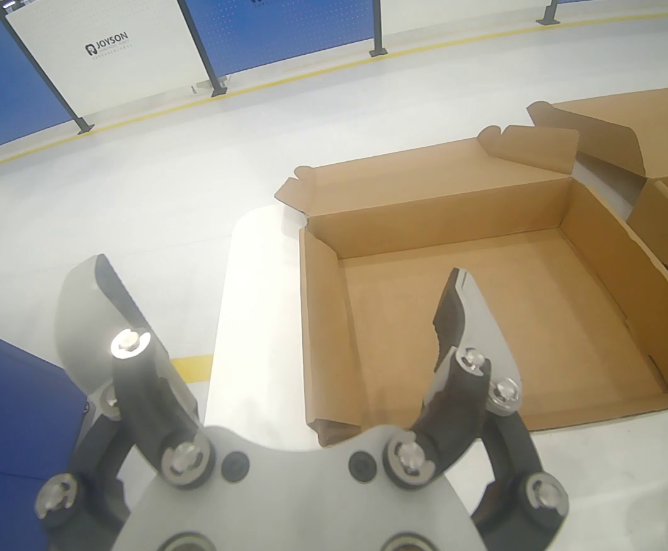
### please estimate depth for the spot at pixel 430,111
1913 millimeters.

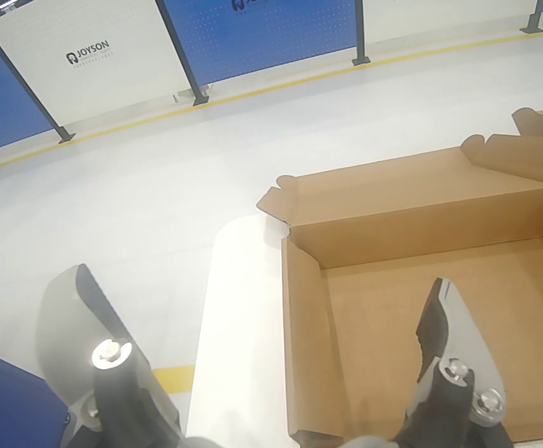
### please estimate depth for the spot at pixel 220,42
2801 millimeters.

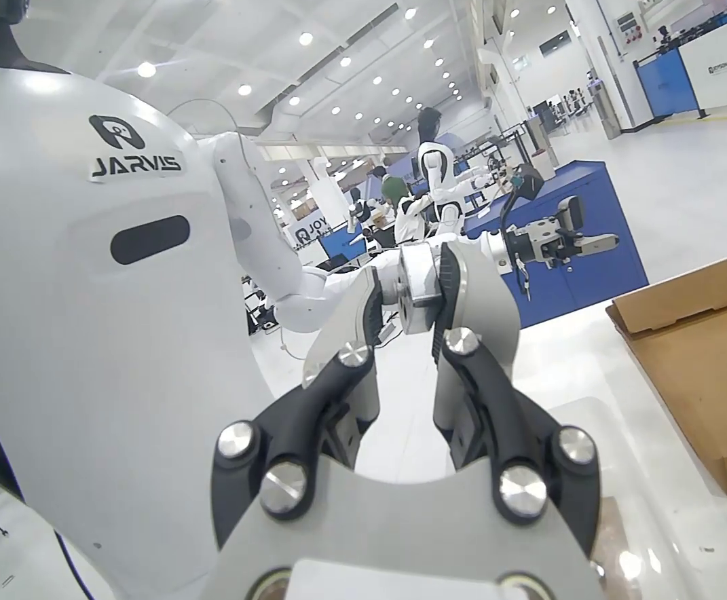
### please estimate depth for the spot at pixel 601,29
3965 millimeters.

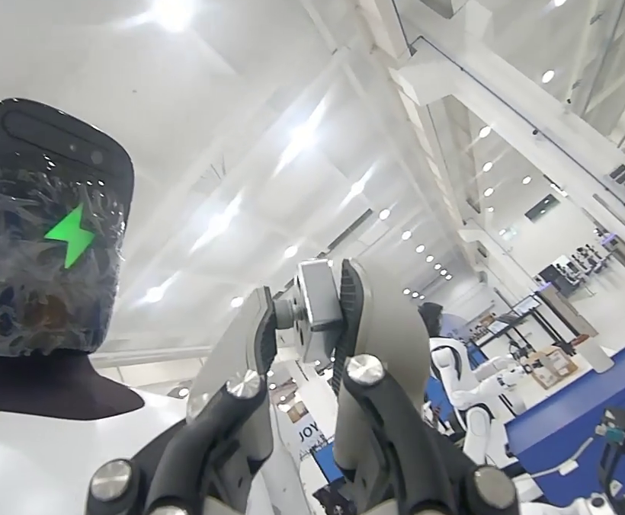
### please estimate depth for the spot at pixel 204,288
5001 millimeters.

